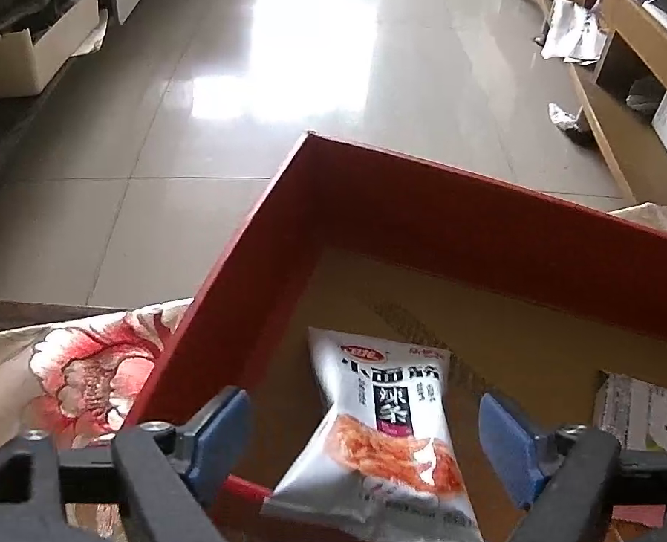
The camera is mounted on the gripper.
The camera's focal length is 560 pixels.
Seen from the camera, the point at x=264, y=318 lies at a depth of 26.9cm.
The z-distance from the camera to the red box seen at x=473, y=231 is 28.2cm.
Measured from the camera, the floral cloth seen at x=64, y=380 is 25.1cm away.
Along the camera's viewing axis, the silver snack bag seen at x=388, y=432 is 18.6cm out.
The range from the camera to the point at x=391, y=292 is 29.8cm.
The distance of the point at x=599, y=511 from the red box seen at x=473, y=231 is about 22.0cm.
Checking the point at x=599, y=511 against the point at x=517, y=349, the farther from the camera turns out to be the point at x=517, y=349.
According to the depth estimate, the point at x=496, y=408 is 12.2cm from the camera.
